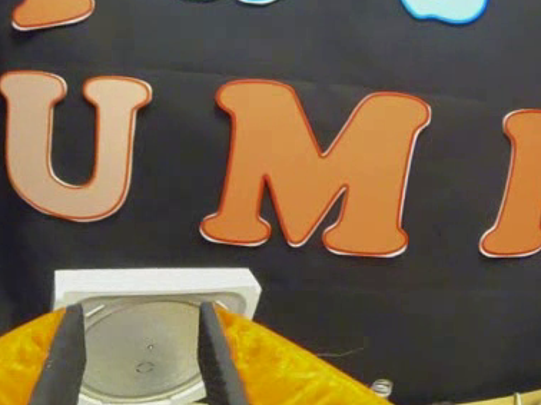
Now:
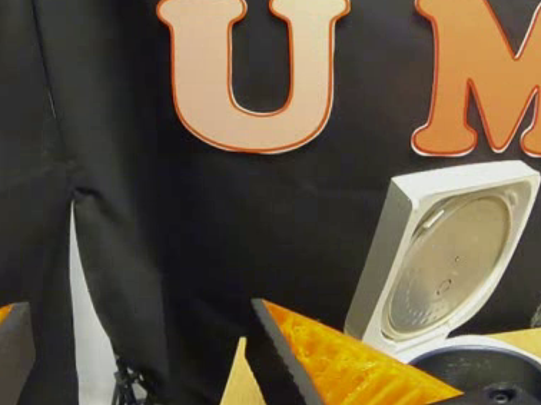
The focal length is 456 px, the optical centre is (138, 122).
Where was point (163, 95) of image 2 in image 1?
[1, 158]
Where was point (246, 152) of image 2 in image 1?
[60, 217]
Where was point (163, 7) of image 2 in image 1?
[4, 82]
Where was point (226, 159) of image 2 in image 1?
[46, 221]
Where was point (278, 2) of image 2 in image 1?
[90, 87]
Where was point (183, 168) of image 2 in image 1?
[18, 222]
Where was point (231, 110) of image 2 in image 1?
[48, 180]
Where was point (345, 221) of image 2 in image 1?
hidden
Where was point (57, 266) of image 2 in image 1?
out of view
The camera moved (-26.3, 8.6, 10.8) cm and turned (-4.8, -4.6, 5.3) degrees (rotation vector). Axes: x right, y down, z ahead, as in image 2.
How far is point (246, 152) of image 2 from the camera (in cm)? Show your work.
In image 1: (60, 217)
Lens distortion: too large to triangulate
Estimated depth ≈ 78.9 cm
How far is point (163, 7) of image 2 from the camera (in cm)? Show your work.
In image 1: (4, 82)
Lens distortion: too large to triangulate
Estimated depth ≈ 81.7 cm
